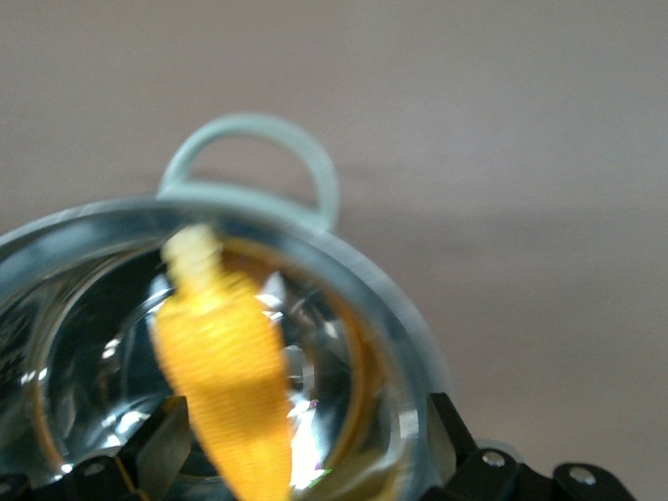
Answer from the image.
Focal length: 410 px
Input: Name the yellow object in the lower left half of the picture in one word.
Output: Corn
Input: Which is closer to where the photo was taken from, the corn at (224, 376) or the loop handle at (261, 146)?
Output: The corn.
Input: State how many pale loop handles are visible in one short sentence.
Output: There is one pale loop handle visible.
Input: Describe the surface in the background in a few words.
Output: A plain, grayish-beige surface
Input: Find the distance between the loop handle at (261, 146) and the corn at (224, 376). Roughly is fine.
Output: 16 centimeters.
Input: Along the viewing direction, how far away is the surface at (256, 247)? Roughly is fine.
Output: 18 centimeters.
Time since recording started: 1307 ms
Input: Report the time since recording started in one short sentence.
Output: The time since recording started is 1307 ms.
